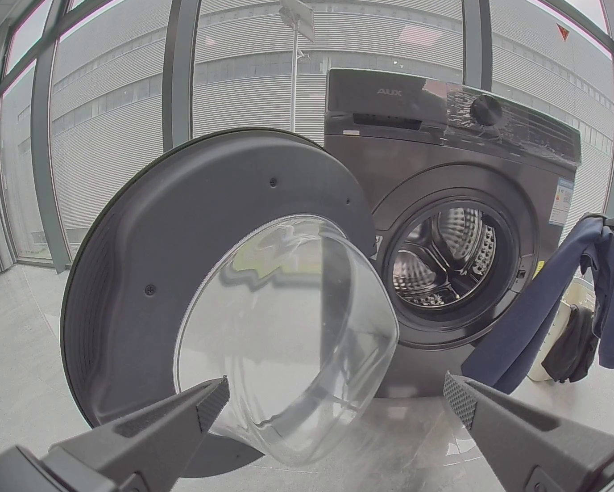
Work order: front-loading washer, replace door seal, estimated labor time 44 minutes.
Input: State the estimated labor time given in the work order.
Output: The estimated labor time is 44 minutes.
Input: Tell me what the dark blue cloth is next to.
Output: The dark blue cloth is next to the washing machine, on its right.
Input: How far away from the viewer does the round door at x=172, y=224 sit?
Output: about 14.3cm
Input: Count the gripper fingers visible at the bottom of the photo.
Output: Two gripper fingers
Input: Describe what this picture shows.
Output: A dark front-loading washing machine stands open in front of large windows, with its round door swung toward the camera, dark clothing to the right and two gripper fingers at the bottom.
